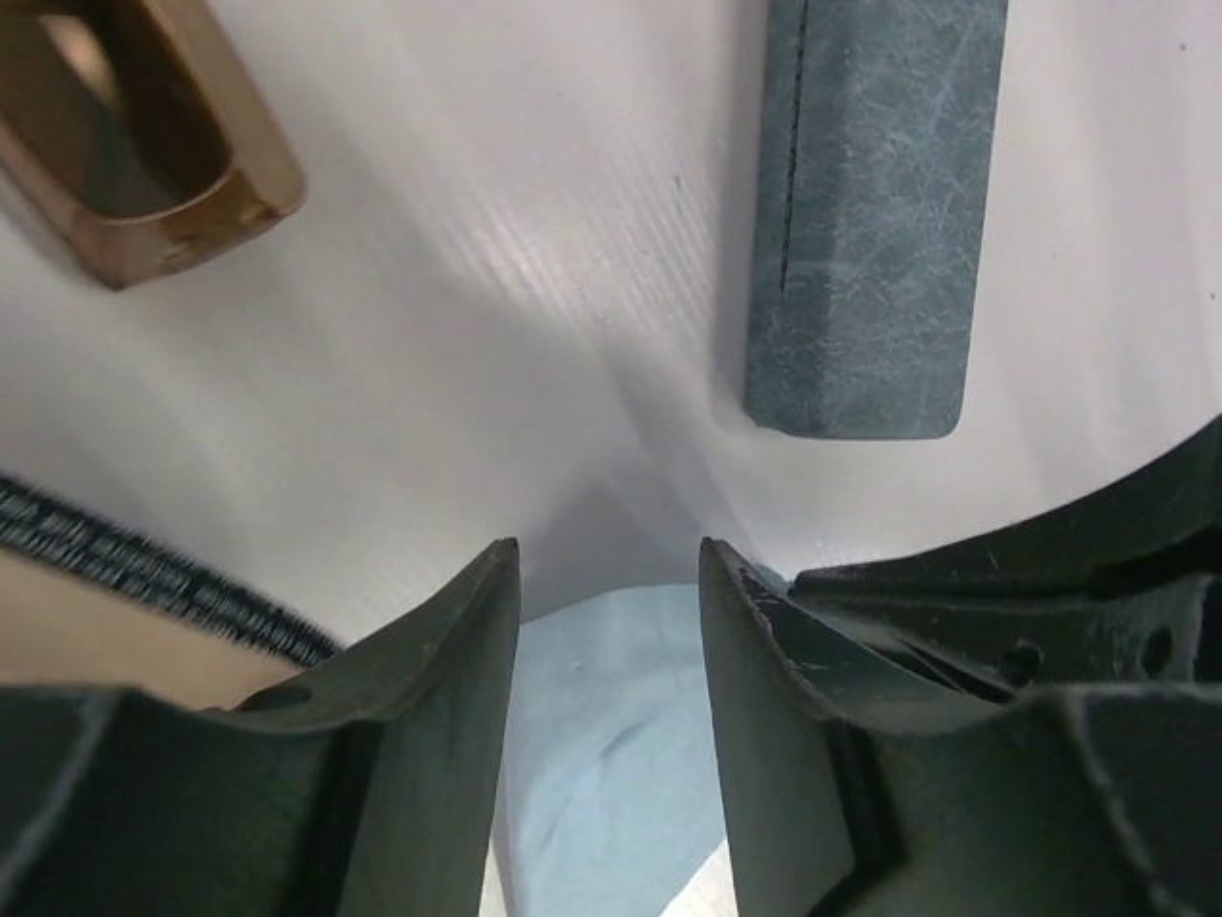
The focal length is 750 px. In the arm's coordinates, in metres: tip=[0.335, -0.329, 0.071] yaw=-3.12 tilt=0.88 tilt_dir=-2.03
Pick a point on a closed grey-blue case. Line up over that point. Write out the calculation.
Closed grey-blue case: pixel (869, 211)
Going straight down, the gripper lands at: (503, 506)
Offset right in the image ≈ 0.093 m
Offset up in the image ≈ 0.078 m
Image right, in the arm's axes = (cos(yaw), sin(yaw)) = (cos(-3.12), sin(-3.12)) = (-1.000, -0.022)
Image up, in the arm's axes = (-sin(yaw), cos(yaw)) = (0.022, -1.000)
Move = offset right × image right + offset up × image up = 0.093 × (-1.000, -0.022) + 0.078 × (0.022, -1.000) = (-0.091, -0.080) m
Goal = tip + move = (0.335, -0.329) + (-0.091, -0.080) = (0.244, -0.409) m
Length of the move = √((-0.091)² + (-0.080)²) = 0.121 m
Lined up before the move (within 0.02 m)? 0.121 ≥ 0.02, so no
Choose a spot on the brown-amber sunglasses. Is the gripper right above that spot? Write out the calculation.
Brown-amber sunglasses: pixel (134, 172)
Going straight down, the gripper lands at: (503, 506)
Offset right in the image ≈ -0.077 m
Offset up in the image ≈ 0.073 m
Image right, in the arm's axes = (cos(yaw), sin(yaw)) = (cos(-3.12), sin(-3.12)) = (-1.000, -0.022)
Image up, in the arm's axes = (-sin(yaw), cos(yaw)) = (0.022, -1.000)
Move = offset right × image right + offset up × image up = -0.077 × (-1.000, -0.022) + 0.073 × (0.022, -1.000) = (0.079, -0.071) m
Goal = tip + move = (0.335, -0.329) + (0.079, -0.071) = (0.414, -0.400) m
Length of the move = √(0.079² + (-0.071)²) = 0.106 m
Lined up (within 0.02 m)? 0.106 ≥ 0.02, so no
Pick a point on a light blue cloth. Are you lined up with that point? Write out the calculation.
Light blue cloth: pixel (611, 765)
Going straight down, the gripper lands at: (503, 506)
Offset right in the image ≈ 0.034 m
Offset up in the image ≈ -0.087 m
Image right, in the arm's axes = (cos(yaw), sin(yaw)) = (cos(-3.12), sin(-3.12)) = (-1.000, -0.022)
Image up, in the arm's axes = (-sin(yaw), cos(yaw)) = (0.022, -1.000)
Move = offset right × image right + offset up × image up = 0.034 × (-1.000, -0.022) + (-0.087) × (0.022, -1.000) = (-0.036, 0.086) m
Goal = tip + move = (0.335, -0.329) + (-0.036, 0.086) = (0.299, -0.243) m
Length of the move = √((-0.036)² + 0.086²) = 0.093 m
Lined up (within 0.02 m)? 0.093 ≥ 0.02, so no
